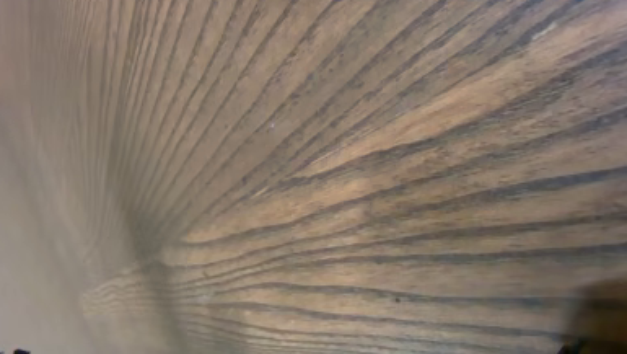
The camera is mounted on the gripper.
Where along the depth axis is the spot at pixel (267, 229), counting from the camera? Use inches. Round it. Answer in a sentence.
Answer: In this image, the depth of the spot at pixel (267, 229) is roughly 7in.
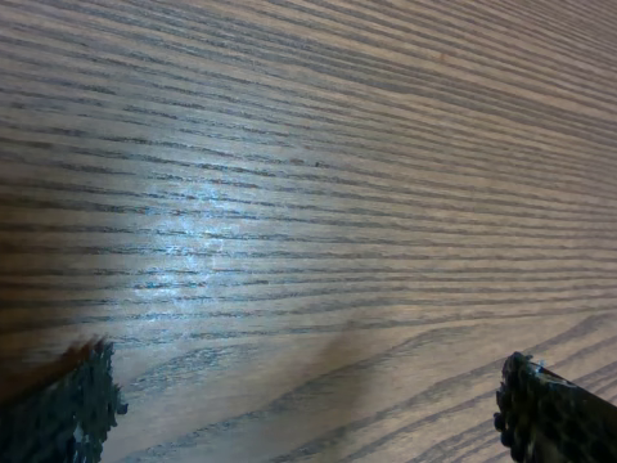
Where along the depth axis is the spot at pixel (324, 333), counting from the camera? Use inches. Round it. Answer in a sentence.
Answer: In this image, the depth of the spot at pixel (324, 333) is roughly 5in.
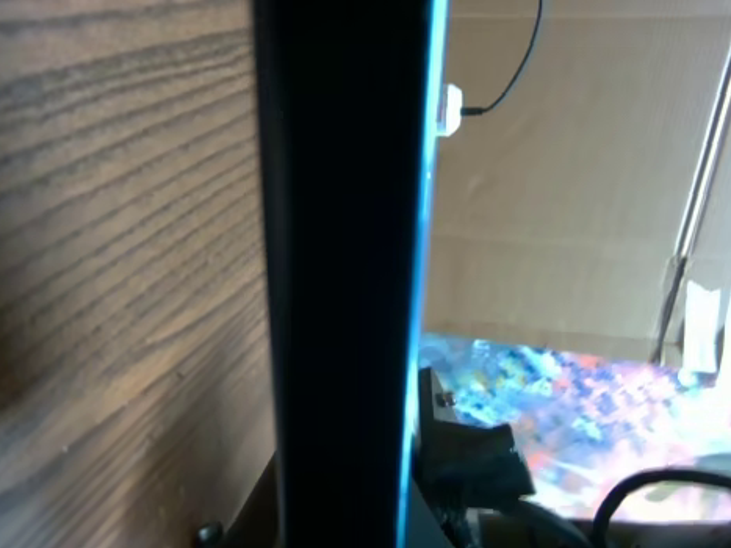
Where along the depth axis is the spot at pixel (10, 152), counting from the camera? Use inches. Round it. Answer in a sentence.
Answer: In this image, the depth of the spot at pixel (10, 152) is roughly 4in.
